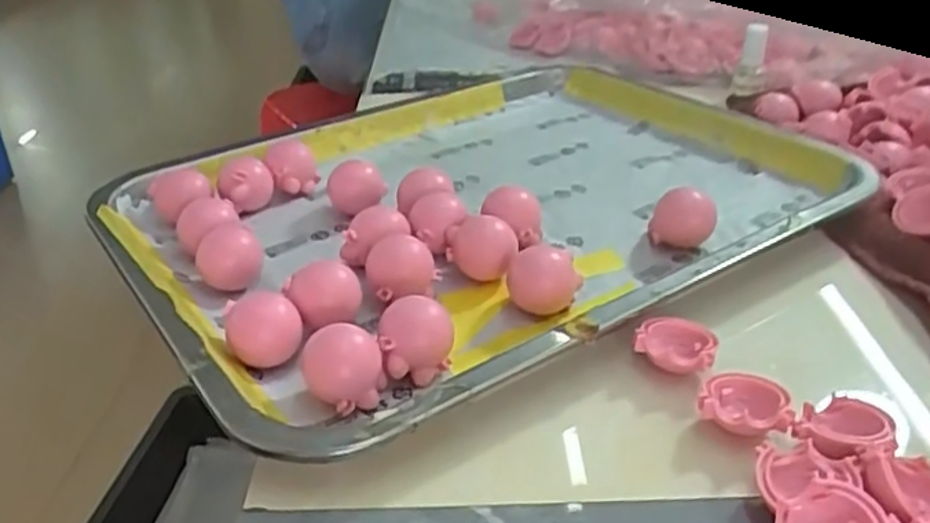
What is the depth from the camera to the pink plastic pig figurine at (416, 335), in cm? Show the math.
Edges: (417, 295), (417, 386)
Real span parallel to the image plane ≈ 3.5 cm
Apparent span = 386 - 295 = 91 px
Focal length ≈ 790 px
Distance = focal length × real span / apparent span = 790 × 3.5 / 91 = 30.4 cm
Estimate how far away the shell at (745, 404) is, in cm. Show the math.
Edges: (697, 405), (790, 405)
Real span parallel to the image plane ≈ 3.3 cm
Apparent span = 790 - 697 = 93 px
Distance = focal length × real span / apparent span = 790 × 3.3 / 93 = 28.0 cm
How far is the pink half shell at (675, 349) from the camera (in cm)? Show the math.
Edges: (633, 345), (718, 345)
Real span parallel to the image plane ≈ 3.3 cm
Apparent span = 718 - 633 = 85 px
Distance = focal length × real span / apparent span = 790 × 3.3 / 85 = 30.7 cm
